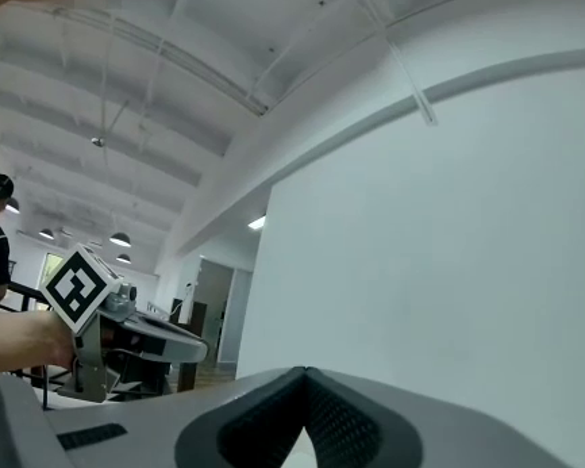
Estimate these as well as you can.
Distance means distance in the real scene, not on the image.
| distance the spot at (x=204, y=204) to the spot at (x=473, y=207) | 2.83 metres |
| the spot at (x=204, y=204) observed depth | 2.71 metres |
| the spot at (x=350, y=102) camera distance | 1.03 metres |
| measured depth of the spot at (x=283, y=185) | 1.31 metres |
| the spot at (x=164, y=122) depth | 2.53 metres |
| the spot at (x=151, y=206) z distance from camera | 4.40 metres |
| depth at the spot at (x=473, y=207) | 0.45 metres |
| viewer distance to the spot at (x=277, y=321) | 0.84 metres |
